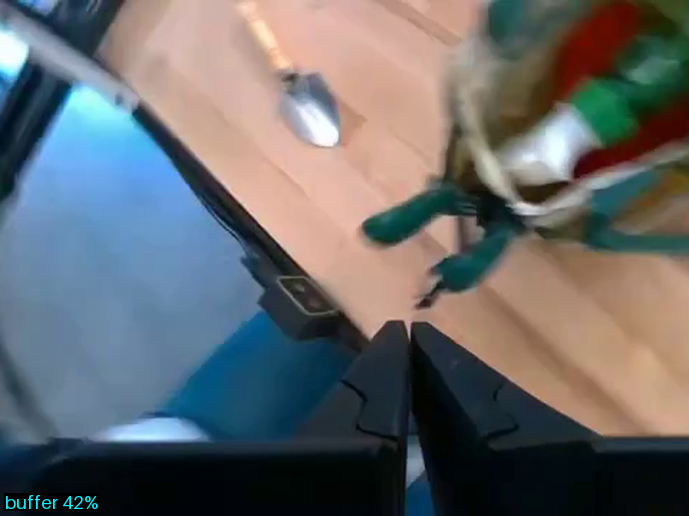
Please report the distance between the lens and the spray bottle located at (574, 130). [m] 0.194
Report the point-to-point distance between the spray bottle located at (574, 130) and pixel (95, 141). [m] 2.063
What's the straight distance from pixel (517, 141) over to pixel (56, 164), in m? 2.232
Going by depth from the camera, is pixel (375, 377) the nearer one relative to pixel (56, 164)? Yes
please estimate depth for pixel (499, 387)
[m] 0.070
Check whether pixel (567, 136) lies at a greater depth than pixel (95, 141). No
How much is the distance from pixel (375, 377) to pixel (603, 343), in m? 0.282
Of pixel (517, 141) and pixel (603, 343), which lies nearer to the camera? pixel (517, 141)
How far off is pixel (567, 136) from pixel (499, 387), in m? 0.162
